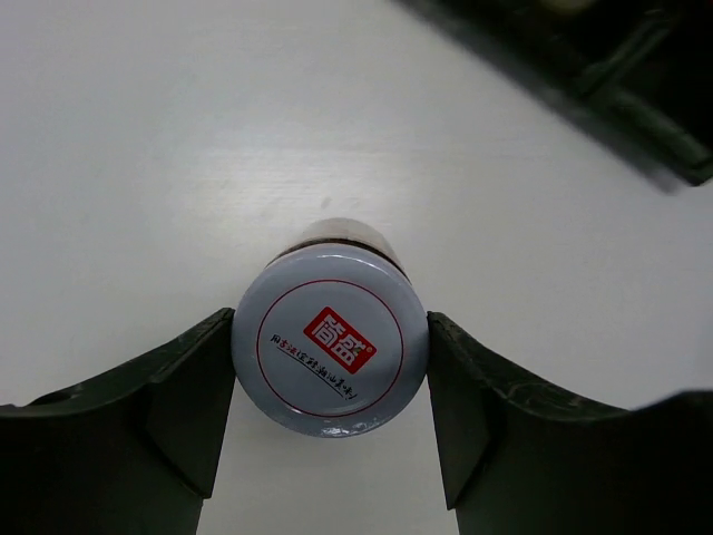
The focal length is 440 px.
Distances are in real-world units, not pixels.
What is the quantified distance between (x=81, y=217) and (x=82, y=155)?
43mm

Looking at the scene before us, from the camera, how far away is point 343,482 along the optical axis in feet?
1.08

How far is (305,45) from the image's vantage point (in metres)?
0.32

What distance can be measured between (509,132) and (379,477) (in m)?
0.29

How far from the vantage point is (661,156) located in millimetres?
331

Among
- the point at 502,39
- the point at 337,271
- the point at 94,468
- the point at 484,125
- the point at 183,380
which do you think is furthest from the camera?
the point at 484,125

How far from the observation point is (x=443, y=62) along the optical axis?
335mm

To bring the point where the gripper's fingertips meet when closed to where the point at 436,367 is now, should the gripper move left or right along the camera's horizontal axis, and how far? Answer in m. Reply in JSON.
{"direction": "right", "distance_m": 0.031}

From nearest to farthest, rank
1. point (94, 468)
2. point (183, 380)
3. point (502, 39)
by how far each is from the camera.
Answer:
point (94, 468) < point (183, 380) < point (502, 39)

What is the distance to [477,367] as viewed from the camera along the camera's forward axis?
94mm

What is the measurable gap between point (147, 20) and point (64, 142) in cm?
10.3

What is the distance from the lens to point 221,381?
0.12 metres

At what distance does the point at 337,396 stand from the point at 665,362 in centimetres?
36.4

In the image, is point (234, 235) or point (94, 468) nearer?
point (94, 468)

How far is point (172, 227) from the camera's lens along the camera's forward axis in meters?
0.31

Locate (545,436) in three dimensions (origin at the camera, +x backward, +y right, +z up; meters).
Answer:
(-0.057, 0.026, -0.022)

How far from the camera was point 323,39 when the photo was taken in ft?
1.06

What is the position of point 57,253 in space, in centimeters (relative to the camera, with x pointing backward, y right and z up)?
(-29.9, -20.1, 1.3)

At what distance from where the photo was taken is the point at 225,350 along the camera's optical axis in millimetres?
127

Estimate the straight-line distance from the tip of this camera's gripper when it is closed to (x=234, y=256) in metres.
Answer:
0.18

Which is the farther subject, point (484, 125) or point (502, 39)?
point (484, 125)

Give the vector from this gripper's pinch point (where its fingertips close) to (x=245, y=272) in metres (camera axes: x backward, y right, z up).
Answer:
(-0.168, -0.069, 0.016)

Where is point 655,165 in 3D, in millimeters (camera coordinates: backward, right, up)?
(-363, 258, 89)

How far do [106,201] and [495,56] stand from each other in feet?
1.02

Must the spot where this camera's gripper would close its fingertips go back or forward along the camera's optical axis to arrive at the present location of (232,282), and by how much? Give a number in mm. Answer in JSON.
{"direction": "forward", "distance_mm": 167}

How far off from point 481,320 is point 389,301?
0.778ft

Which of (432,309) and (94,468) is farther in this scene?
(432,309)
